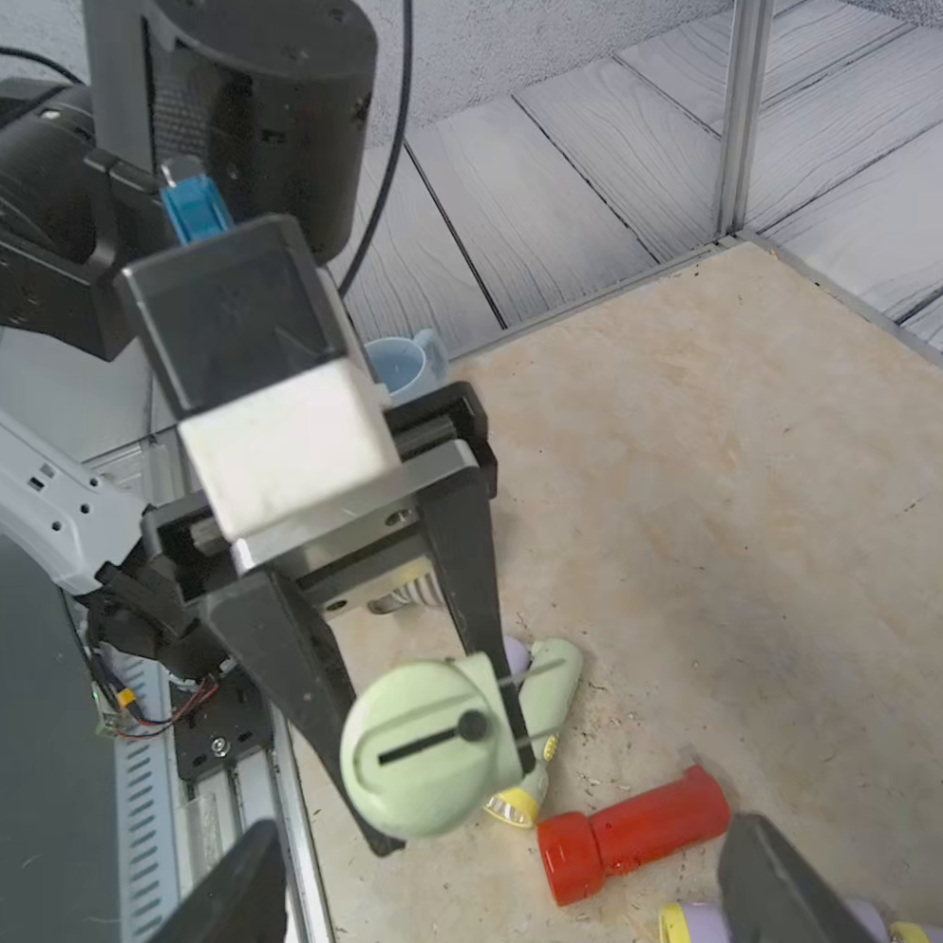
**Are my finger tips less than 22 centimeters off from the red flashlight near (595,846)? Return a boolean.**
False

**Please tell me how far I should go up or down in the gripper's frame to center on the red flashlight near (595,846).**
28.0 centimeters down

